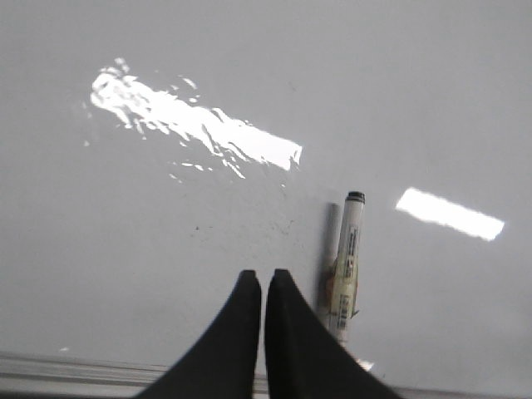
How much space is there between your fingertips and the marker at [346, 272]?

Approximately 198 millimetres

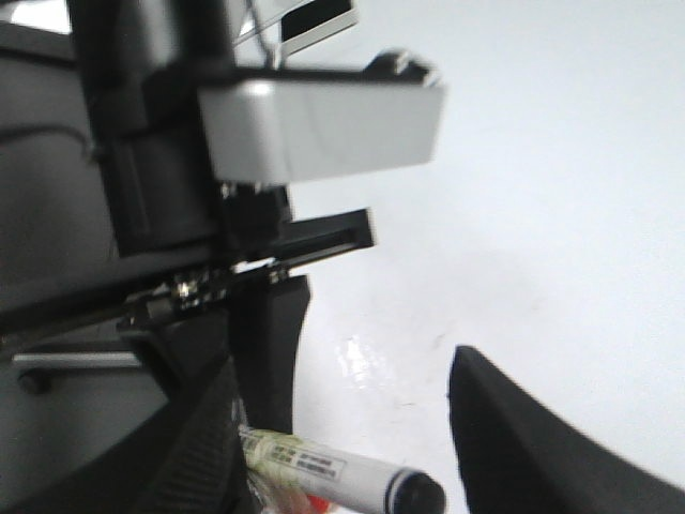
How much space is there between your fingertips and the marker at [369, 486]?

Approximately 34 millimetres

